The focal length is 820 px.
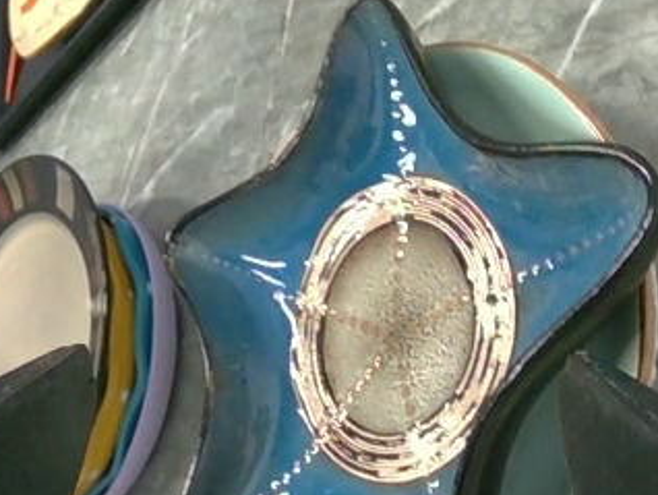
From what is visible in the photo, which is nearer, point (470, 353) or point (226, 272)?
point (470, 353)

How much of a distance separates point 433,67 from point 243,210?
96mm

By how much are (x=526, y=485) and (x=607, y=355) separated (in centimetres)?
4.5

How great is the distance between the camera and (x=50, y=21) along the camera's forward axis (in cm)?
68.1

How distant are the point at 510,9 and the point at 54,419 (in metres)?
0.27

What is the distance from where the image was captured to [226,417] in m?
0.30

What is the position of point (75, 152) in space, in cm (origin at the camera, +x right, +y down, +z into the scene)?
(-19.1, -7.2, 61.8)

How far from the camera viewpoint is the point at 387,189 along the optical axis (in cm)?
29.4

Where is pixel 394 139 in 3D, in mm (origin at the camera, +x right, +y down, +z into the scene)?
(23, -38, 286)

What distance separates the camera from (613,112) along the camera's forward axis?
0.943 ft

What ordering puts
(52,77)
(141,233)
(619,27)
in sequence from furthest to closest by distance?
(52,77) > (141,233) > (619,27)

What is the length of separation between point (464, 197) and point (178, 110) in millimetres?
295

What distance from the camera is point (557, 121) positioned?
0.24 metres

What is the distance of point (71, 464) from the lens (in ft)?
0.46

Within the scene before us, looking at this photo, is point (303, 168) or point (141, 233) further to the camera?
point (141, 233)

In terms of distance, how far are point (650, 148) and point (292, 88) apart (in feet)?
0.69

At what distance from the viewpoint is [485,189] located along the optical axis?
0.25 metres

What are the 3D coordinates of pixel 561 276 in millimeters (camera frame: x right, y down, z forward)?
(65, 8, 225)

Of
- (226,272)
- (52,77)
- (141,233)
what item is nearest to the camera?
(226,272)

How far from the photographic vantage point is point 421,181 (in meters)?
0.28

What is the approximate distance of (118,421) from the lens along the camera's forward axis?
1.357ft

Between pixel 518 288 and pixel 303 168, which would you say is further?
pixel 303 168

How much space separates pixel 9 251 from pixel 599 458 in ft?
1.51
